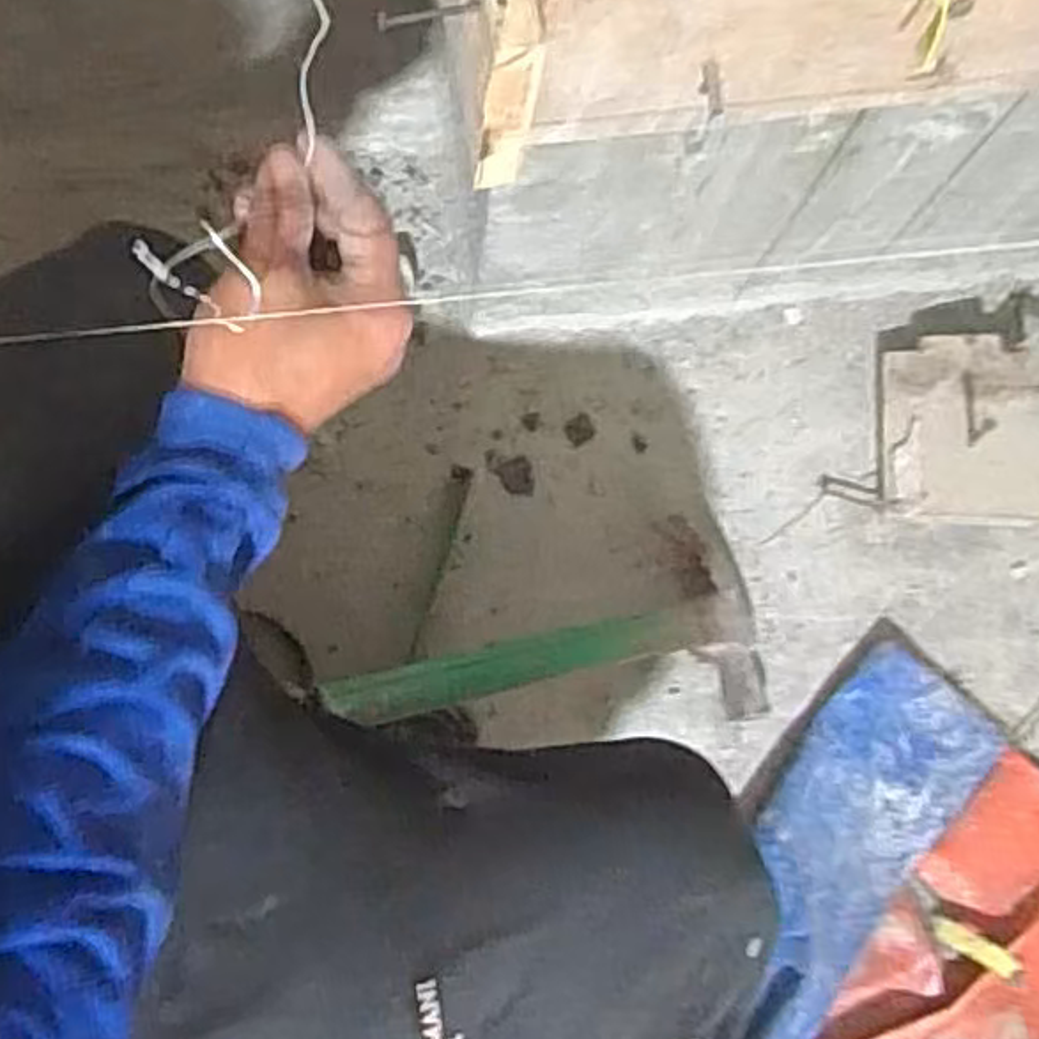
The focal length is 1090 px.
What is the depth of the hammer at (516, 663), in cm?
61.4
